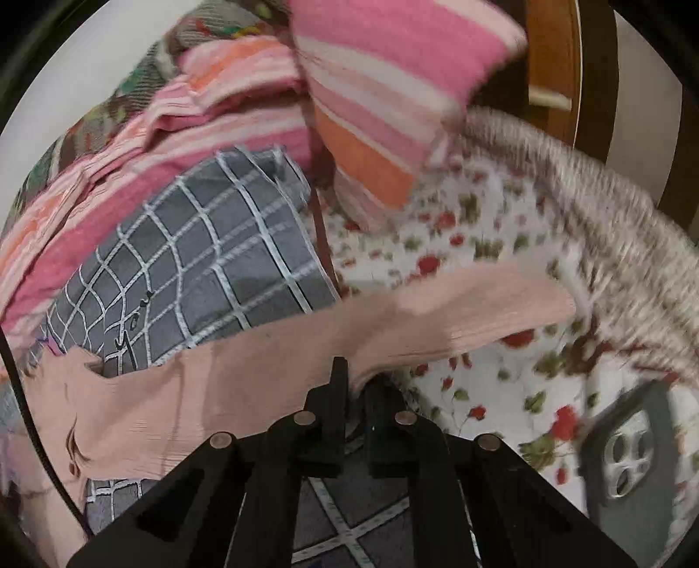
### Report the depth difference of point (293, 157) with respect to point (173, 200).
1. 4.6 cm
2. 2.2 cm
1. 4.6 cm

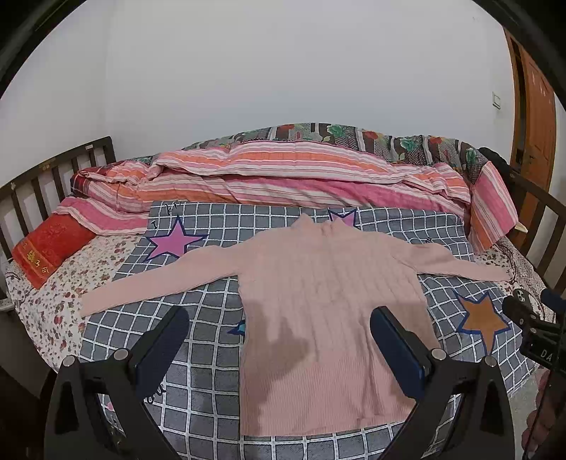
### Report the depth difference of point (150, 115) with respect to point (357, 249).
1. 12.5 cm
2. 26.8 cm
2. 26.8 cm

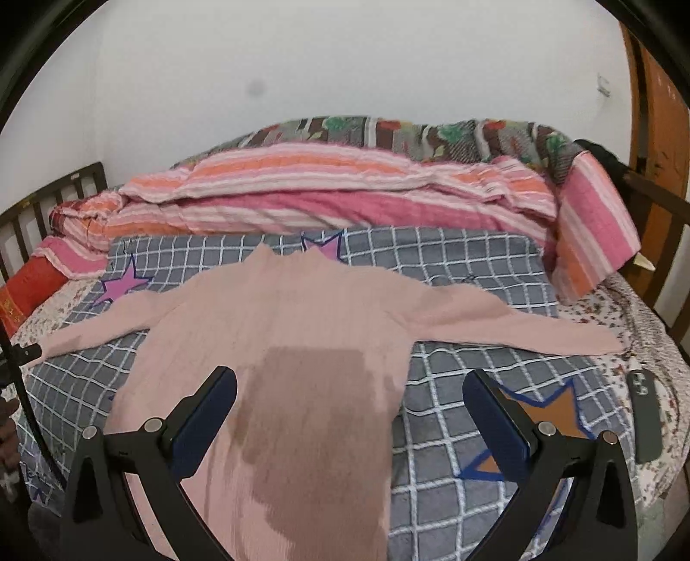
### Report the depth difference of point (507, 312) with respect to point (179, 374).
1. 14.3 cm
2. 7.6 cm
2. 7.6 cm

